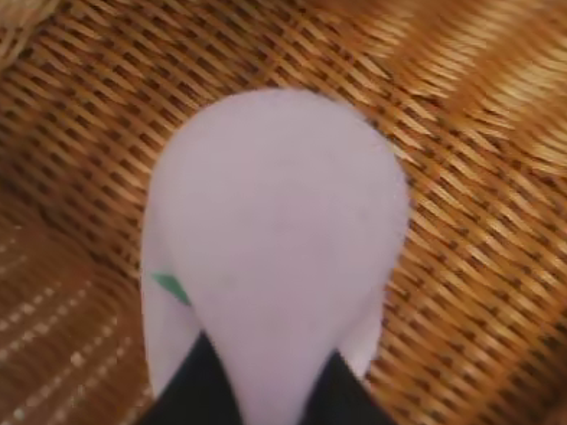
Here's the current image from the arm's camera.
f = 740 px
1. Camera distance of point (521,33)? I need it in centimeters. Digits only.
21.0
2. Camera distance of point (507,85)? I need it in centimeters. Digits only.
23.3
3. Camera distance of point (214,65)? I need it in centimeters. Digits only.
26.5
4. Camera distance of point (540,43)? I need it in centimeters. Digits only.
21.0
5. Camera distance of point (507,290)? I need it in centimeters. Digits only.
26.5
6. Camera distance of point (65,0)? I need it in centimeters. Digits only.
26.6
